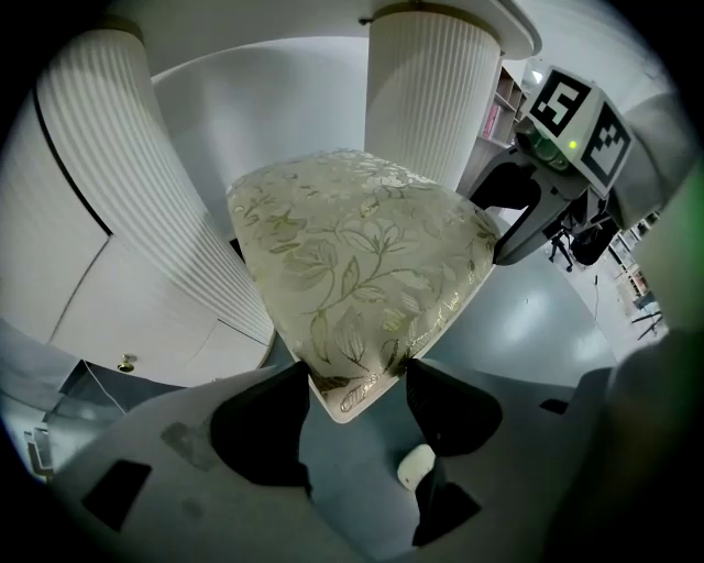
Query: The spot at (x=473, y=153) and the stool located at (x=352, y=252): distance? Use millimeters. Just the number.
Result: 1501
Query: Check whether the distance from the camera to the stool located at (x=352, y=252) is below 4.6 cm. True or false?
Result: false
